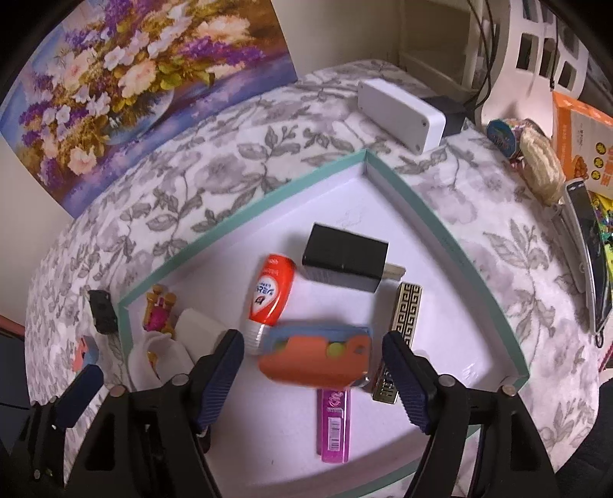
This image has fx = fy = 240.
the pink lead case @ (333, 425) observed depth: 5.2 in
farther of the point at (165, 259) and the point at (473, 219): The point at (165, 259)
3D distance between the pink lead case @ (333, 425) and the point at (325, 206): 7.0 in
the point at (316, 89) z distance from camera: 11.5 in
the point at (431, 265) camera range: 6.7 in
the point at (364, 280) depth value: 5.9 in
farther target (the point at (325, 206), the point at (238, 415)): The point at (325, 206)
